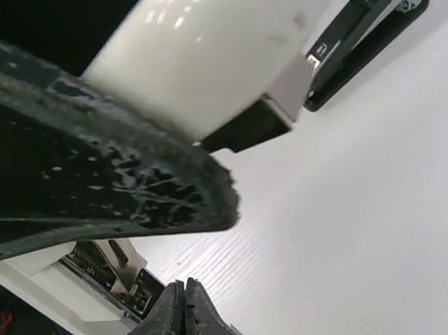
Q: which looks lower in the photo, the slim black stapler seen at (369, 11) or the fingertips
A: In the photo, the fingertips appear lower than the slim black stapler seen at (369, 11).
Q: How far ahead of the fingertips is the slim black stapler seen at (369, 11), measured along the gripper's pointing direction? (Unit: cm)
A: 30.1 centimetres in the pointing direction.
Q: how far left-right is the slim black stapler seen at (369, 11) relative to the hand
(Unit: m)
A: Looks like 0.149 metres to the right.
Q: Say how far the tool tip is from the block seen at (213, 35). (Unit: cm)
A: It measures 10.9 centimetres.
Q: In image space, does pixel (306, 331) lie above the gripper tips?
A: No.
